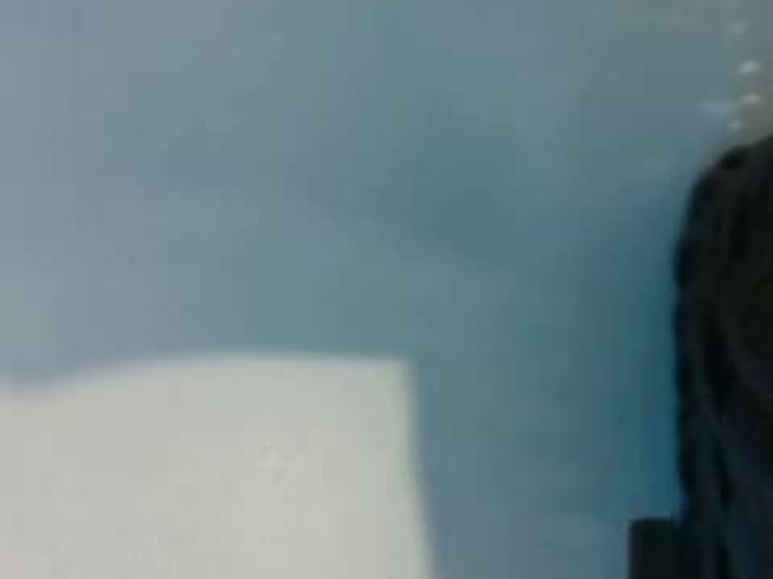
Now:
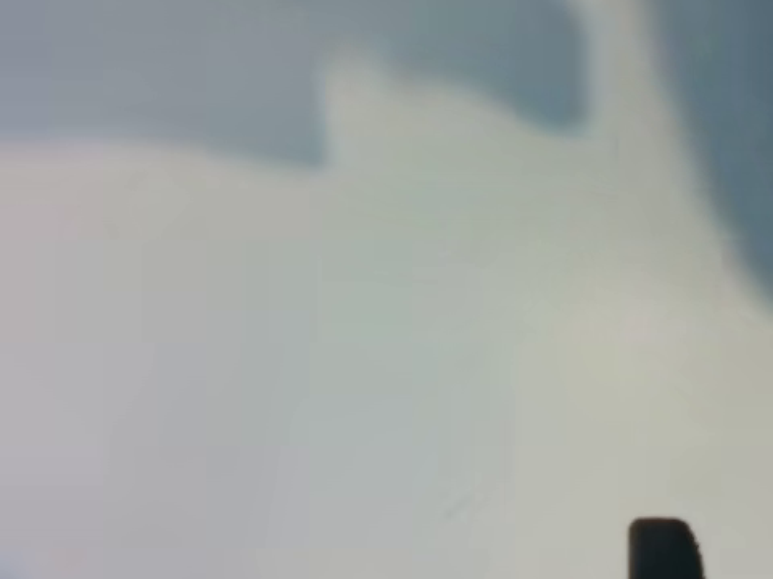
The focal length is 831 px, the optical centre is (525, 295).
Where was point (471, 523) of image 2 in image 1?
out of view
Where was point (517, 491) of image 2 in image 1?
out of view
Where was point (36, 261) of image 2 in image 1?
out of view
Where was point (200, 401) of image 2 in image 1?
out of view
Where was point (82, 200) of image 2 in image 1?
out of view
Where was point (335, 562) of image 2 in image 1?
out of view
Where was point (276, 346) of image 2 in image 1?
out of view
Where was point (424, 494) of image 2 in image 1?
out of view
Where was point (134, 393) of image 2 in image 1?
out of view
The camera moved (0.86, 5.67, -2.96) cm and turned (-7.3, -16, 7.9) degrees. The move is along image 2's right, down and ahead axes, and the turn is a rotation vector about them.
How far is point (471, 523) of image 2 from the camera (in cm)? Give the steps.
Same point in image 1: out of view, so can't triangulate
Estimated depth ≈ 22.8 cm
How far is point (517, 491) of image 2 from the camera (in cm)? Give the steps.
Same point in image 1: out of view, so can't triangulate
Estimated depth ≈ 22.7 cm
